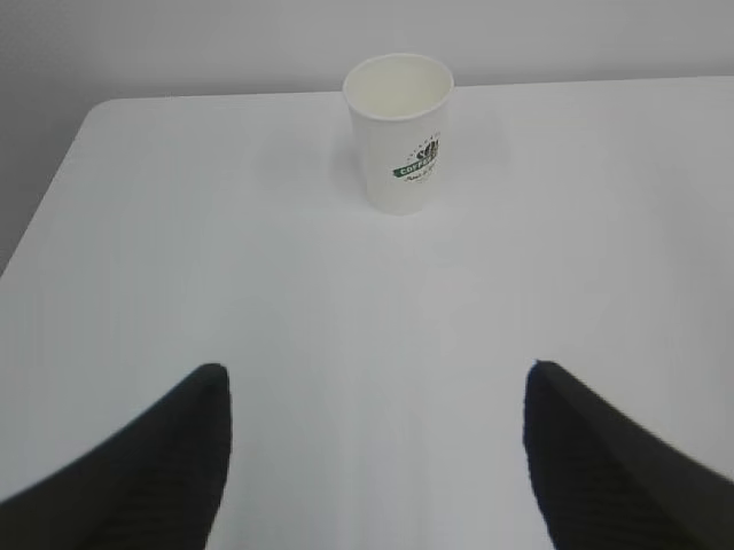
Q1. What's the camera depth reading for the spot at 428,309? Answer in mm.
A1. 443 millimeters, roughly.

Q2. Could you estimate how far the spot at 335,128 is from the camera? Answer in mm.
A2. It's about 595 millimeters away.

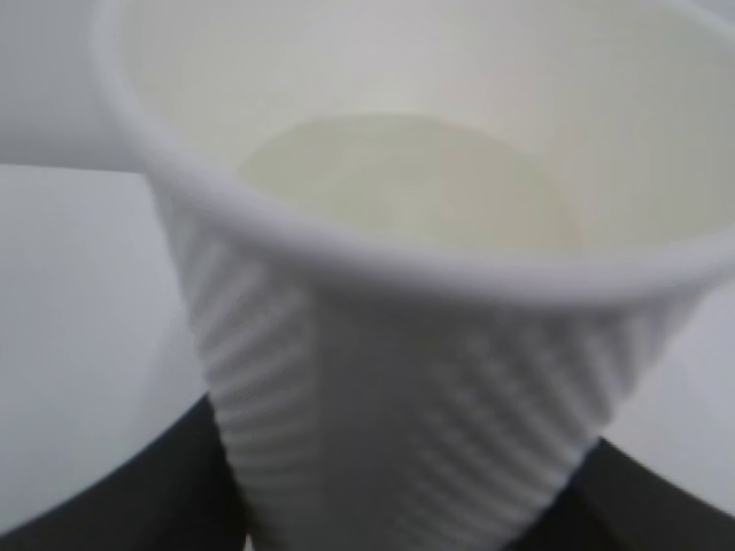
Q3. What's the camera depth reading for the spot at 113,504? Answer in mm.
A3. 68 millimeters, roughly.

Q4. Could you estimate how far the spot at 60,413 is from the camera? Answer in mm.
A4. It's about 153 millimeters away.

